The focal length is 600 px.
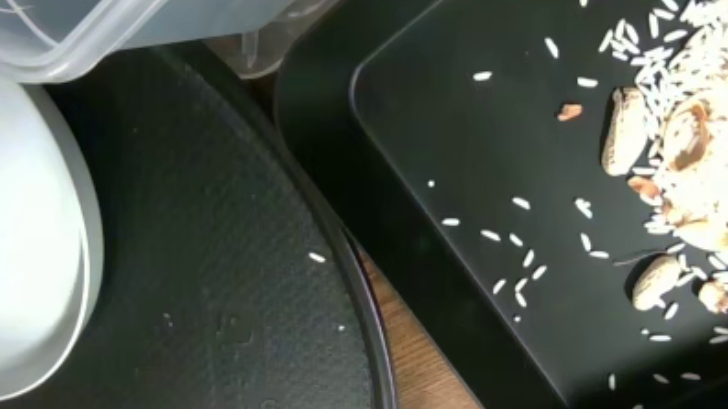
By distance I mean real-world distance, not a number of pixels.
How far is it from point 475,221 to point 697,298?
82mm

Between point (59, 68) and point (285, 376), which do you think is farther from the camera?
point (285, 376)

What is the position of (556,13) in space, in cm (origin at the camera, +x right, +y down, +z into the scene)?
(6.2, -6.1, 18.8)

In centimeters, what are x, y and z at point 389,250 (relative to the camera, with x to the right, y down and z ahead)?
(0.9, 1.5, 19.6)

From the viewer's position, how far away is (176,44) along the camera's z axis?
0.755 feet

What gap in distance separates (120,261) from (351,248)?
0.111 m

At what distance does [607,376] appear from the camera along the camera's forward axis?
0.695 feet

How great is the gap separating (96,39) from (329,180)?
0.085m

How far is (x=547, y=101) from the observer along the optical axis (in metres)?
0.195

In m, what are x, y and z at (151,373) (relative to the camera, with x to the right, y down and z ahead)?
(-0.097, 0.078, 0.281)

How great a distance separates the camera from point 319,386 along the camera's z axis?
9.86 inches

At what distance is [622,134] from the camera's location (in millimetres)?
188

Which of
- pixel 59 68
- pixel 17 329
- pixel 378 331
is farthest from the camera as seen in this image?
pixel 17 329

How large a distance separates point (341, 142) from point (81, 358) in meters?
0.179

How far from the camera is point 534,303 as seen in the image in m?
0.214

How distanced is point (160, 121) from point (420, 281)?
0.121 meters

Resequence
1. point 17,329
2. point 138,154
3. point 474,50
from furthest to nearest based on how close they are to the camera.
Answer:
point 17,329
point 138,154
point 474,50

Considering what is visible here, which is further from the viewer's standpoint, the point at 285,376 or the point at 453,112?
the point at 285,376

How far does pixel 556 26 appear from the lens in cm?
18.9

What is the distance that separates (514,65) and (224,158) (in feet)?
0.377

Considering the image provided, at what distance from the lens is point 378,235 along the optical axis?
7.73 inches

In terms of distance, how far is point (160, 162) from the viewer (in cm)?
24.8

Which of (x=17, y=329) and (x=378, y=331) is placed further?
(x=17, y=329)
